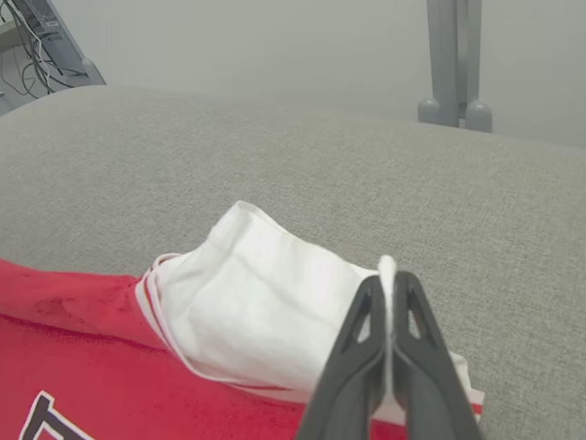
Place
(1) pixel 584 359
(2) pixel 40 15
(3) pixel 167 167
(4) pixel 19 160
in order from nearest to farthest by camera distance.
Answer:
(1) pixel 584 359 → (3) pixel 167 167 → (4) pixel 19 160 → (2) pixel 40 15

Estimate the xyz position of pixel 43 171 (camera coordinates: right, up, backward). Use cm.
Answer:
(-21.9, 4.2, -42.6)

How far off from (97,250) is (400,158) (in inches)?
8.74

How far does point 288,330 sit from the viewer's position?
13.8 cm

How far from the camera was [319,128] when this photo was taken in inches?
14.87

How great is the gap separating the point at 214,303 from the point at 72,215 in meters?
0.24

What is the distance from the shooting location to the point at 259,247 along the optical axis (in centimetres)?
16.3

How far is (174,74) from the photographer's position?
97.4cm

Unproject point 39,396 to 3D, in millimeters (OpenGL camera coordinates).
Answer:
(-123, -87, -225)

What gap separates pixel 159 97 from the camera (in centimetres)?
51.8

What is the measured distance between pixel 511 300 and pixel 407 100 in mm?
498

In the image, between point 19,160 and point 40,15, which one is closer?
point 19,160

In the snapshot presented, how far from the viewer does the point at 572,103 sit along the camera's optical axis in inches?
18.57

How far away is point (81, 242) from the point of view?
12.69 inches

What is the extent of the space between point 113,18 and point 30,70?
921mm

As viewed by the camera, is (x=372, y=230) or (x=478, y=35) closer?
(x=372, y=230)

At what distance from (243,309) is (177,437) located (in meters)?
0.08

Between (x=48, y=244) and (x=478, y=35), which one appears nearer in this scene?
(x=48, y=244)

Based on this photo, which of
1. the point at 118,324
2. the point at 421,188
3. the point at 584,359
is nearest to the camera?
the point at 584,359

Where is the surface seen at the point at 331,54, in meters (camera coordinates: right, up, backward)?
(0.062, 0.258, -0.670)

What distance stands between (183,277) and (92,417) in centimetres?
9.0

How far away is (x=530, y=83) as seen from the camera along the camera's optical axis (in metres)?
0.50

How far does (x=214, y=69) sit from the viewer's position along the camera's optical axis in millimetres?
881
